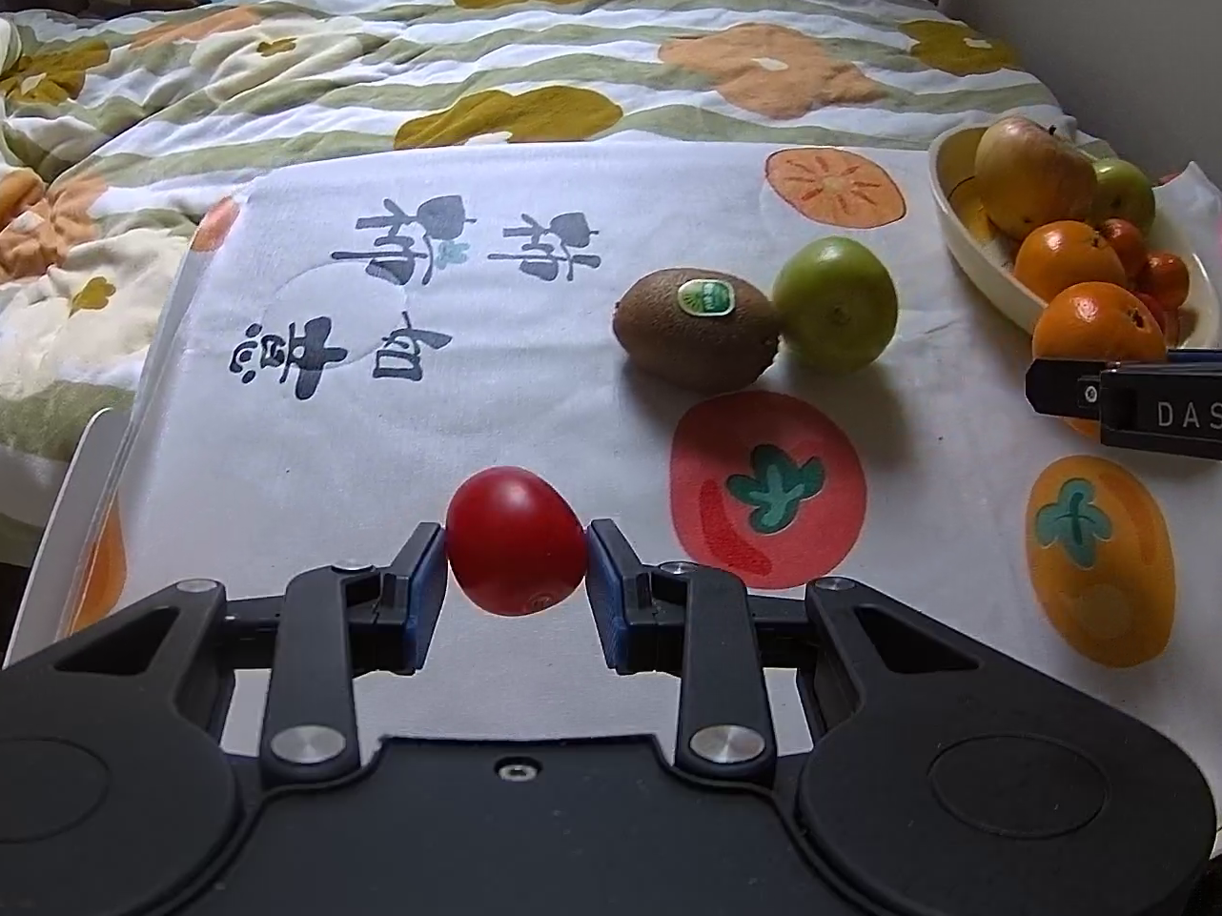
**Question:** With one ping from a sonar on the camera, would it pick up the echo off the green apple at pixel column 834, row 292 after the one off the red cherry tomato at pixel column 517, row 550?
**Answer:** yes

**Question:** To tow the green apple further from the centre of the photo, which side of it should the rope be tied to, right or left?
**Answer:** right

**Question:** Viewing this image upside down (turned, not mirrored), which side of the red cherry tomato at pixel column 517, row 550 is the green apple on, left or right?
**Answer:** left

**Question:** Suppose the picture is mirrored left-to-right. Is the red cherry tomato at pixel column 517, row 550 then to the right or left of the kiwi?
**Answer:** right

**Question:** Suppose a haze effect is added that grows stronger toward the top of the picture; which of the green apple or the red cherry tomato at pixel column 517, row 550 looks hazier?
**Answer:** the green apple

**Question:** Which way should the fruit-print cloth at pixel column 357, row 430 slide to get farther from the centre of the photo, right or left?
**Answer:** left

